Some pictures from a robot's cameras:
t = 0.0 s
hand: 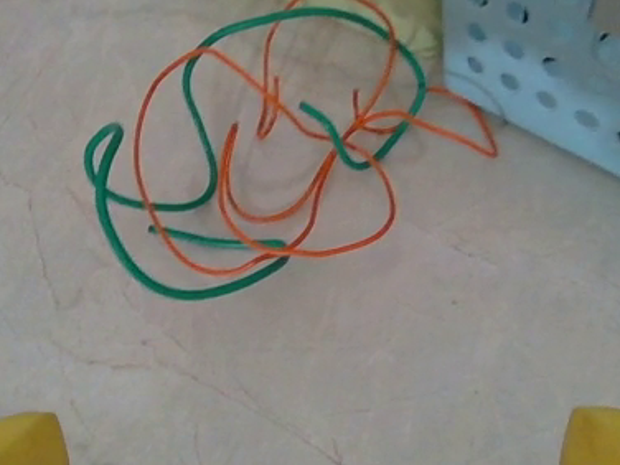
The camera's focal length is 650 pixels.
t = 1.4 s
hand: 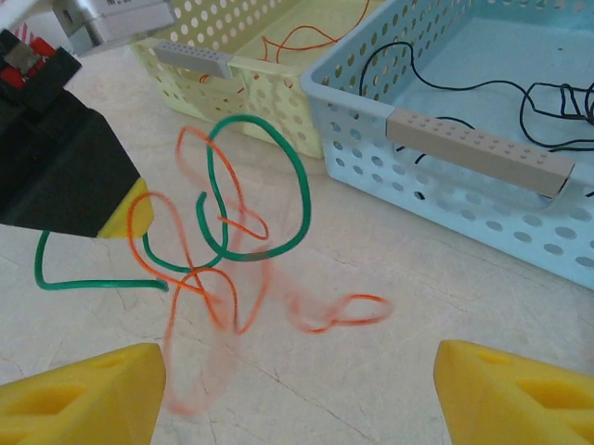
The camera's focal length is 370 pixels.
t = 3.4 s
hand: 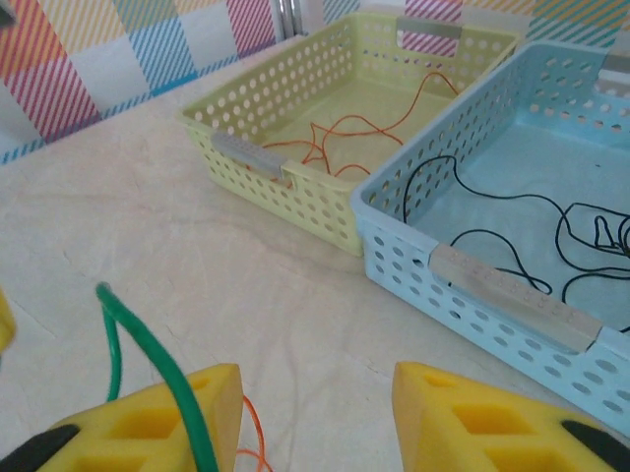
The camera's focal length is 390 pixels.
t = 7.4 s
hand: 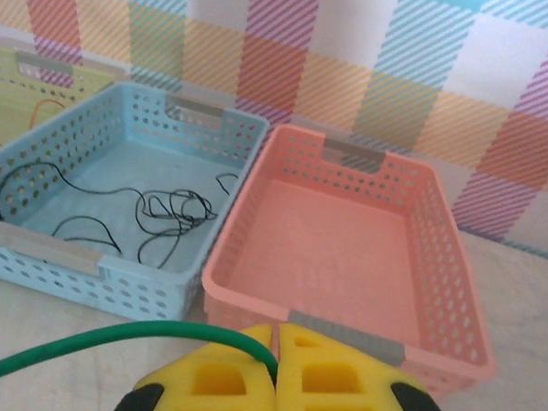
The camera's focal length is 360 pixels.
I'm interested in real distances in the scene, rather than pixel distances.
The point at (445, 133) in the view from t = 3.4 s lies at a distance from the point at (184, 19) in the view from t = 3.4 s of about 508 mm.
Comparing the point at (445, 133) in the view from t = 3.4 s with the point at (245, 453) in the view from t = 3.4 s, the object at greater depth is the point at (445, 133) in the view from t = 3.4 s.
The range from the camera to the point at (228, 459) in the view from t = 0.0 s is 192 mm.
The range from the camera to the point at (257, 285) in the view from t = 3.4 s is 308 mm.
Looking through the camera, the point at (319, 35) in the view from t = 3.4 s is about 447 mm away.
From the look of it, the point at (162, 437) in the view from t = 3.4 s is 72 mm from the camera.
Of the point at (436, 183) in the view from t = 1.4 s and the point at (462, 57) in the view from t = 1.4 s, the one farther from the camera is the point at (462, 57) in the view from t = 1.4 s.
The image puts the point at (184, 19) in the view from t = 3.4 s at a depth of 607 mm.
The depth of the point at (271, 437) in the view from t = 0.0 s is 194 mm.
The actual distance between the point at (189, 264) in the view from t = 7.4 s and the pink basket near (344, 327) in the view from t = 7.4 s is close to 179 mm.
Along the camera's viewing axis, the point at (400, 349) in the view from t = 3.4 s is 256 mm out.
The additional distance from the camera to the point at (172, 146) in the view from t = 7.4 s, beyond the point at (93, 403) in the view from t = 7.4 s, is 258 mm.
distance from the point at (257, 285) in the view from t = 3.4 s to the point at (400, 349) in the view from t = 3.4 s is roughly 120 mm
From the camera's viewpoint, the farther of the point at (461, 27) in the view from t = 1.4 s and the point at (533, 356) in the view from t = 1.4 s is the point at (461, 27) in the view from t = 1.4 s.
